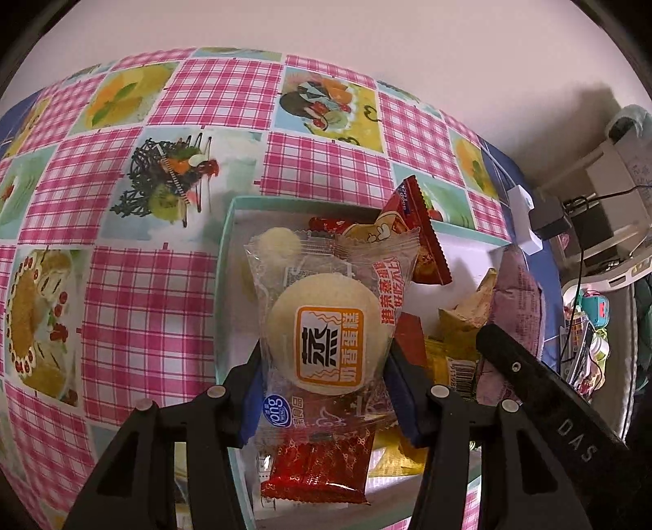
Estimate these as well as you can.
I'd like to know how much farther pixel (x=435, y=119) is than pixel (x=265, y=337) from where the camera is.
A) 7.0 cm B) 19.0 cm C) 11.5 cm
B
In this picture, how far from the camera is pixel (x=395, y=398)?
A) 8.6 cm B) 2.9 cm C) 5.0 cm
A
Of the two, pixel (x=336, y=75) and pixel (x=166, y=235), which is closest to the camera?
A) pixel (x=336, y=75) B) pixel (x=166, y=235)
B
